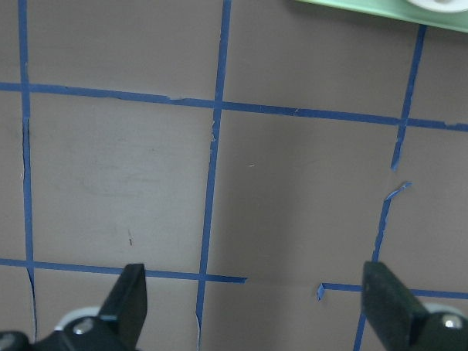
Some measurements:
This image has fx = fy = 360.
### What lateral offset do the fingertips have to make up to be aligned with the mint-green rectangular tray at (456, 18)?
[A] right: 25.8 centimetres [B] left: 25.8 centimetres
A

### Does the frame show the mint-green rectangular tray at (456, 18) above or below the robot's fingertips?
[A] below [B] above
B

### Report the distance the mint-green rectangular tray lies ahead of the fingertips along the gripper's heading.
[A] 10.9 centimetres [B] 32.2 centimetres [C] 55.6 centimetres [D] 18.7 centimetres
B

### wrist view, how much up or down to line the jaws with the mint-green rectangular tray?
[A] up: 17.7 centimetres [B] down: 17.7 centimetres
A

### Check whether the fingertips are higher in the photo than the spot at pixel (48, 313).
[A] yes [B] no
A

